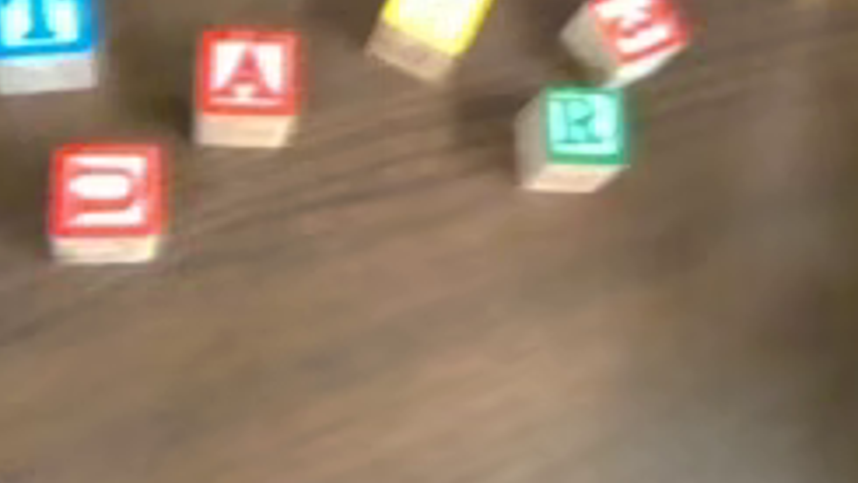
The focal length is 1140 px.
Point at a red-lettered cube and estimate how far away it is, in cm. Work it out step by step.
Position in the image: (110, 176)
Edges: (106, 145), (106, 260)
Size in pixels = 260 - 145 = 115 px
Actual size ~ 3.6 cm
Depth = focal length * actual size / size in pixels = 1140 * 3.6 / 115 = 35.7 cm
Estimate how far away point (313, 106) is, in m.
0.41
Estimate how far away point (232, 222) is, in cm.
38.8
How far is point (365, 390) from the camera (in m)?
0.39
